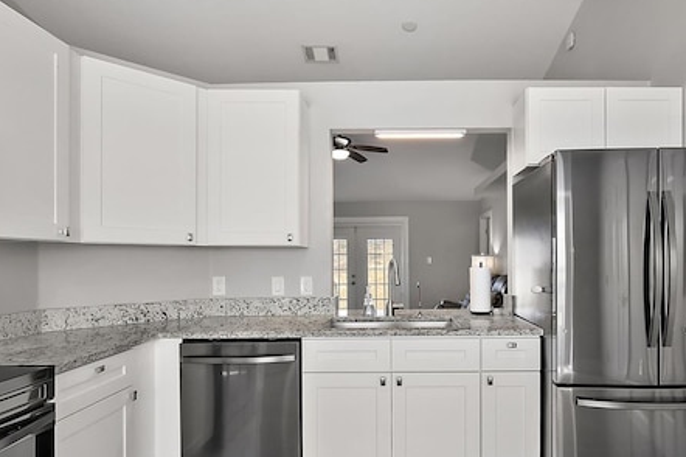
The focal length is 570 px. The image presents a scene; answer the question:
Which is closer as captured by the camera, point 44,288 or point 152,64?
point 44,288

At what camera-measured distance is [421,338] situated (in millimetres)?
2838

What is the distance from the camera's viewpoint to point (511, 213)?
3516 millimetres

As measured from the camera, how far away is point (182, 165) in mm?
3229

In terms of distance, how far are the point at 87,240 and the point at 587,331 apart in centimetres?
242

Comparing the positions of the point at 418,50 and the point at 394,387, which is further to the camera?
the point at 418,50

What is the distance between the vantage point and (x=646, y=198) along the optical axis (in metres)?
2.44

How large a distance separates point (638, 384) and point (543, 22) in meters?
2.79

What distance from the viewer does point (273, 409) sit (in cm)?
285

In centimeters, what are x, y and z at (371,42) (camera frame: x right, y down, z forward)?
(22, -138, 430)

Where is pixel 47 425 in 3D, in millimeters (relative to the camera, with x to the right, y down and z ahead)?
(-991, 665, 1978)

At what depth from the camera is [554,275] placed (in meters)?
2.52

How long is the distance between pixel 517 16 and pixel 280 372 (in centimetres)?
298

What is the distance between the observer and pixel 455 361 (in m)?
2.81

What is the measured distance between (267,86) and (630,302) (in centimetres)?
252

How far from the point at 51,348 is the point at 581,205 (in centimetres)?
237

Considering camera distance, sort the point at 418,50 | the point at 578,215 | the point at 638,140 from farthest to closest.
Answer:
1. the point at 418,50
2. the point at 638,140
3. the point at 578,215

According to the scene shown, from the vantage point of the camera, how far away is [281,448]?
283cm

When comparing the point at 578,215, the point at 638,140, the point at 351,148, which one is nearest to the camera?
the point at 578,215

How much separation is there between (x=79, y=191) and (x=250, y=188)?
34.2 inches

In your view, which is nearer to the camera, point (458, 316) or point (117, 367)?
point (117, 367)

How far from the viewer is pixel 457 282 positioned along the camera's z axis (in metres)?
10.3

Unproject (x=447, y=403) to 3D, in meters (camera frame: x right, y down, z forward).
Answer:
(0.53, 0.89, 2.80)
